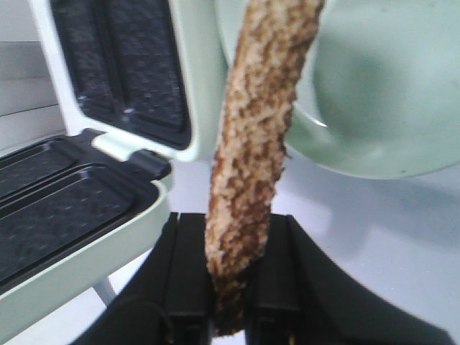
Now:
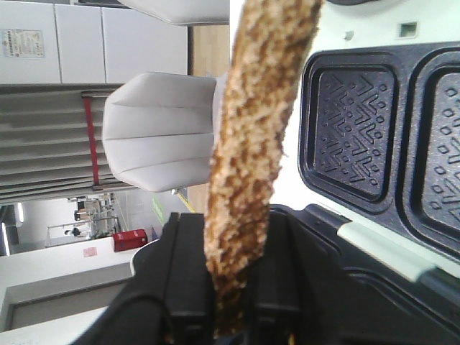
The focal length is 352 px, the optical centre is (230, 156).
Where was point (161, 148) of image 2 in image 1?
[27, 123]
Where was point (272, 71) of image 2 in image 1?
moved
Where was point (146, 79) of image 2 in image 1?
out of view
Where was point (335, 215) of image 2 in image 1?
[96, 130]
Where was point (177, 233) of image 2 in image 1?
on the gripper
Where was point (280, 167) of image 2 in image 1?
moved
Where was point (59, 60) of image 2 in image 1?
out of view
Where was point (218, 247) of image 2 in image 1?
moved
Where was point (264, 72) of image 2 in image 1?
moved
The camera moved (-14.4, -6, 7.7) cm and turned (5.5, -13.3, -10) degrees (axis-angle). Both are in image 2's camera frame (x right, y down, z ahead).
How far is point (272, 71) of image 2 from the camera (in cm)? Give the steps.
Match in image 1: it moved, so can't triangulate
Estimated depth ≈ 7.3 cm
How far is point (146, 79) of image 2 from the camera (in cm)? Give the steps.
Match in image 1: out of view, so can't triangulate
Estimated depth ≈ 136.7 cm
